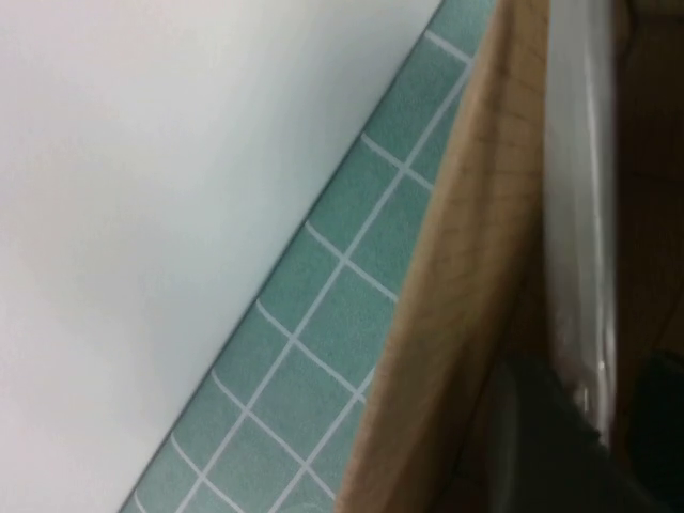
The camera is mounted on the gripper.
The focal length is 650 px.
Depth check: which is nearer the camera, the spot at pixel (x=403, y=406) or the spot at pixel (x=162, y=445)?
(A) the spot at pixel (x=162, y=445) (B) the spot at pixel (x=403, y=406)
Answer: (B) the spot at pixel (x=403, y=406)
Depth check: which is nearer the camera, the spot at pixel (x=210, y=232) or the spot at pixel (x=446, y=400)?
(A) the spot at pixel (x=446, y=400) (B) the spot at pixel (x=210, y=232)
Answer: (A) the spot at pixel (x=446, y=400)
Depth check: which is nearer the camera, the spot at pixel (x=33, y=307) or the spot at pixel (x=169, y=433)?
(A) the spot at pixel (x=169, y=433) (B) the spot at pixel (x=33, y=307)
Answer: (B) the spot at pixel (x=33, y=307)
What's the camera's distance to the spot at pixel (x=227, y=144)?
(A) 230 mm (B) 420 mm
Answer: (A) 230 mm
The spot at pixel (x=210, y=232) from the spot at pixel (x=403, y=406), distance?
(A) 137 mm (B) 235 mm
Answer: (A) 137 mm
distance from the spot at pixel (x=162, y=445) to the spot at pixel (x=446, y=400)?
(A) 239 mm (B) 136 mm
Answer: (A) 239 mm
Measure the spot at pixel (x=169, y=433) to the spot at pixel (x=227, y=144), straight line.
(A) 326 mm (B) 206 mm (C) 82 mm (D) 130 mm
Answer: (B) 206 mm
